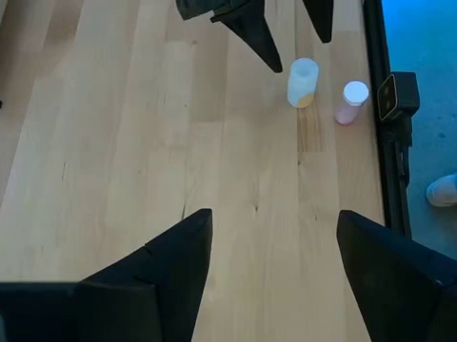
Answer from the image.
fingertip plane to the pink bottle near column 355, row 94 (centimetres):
24.4
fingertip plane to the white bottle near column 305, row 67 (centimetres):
26.9
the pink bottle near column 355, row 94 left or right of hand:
right
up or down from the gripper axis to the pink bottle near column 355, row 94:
up
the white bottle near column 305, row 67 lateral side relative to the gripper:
right
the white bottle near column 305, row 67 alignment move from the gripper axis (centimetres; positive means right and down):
5.3, -4.9
